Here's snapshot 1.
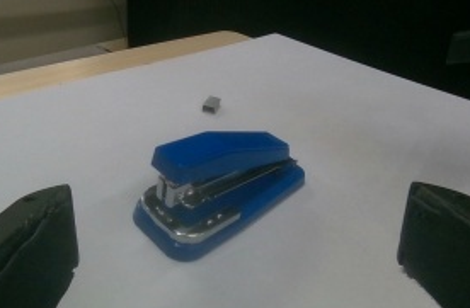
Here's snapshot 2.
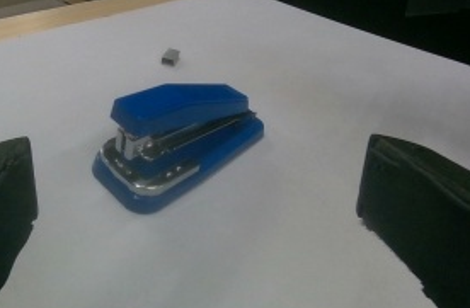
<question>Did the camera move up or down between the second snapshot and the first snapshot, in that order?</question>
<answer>up</answer>
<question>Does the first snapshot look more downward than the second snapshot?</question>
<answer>no</answer>
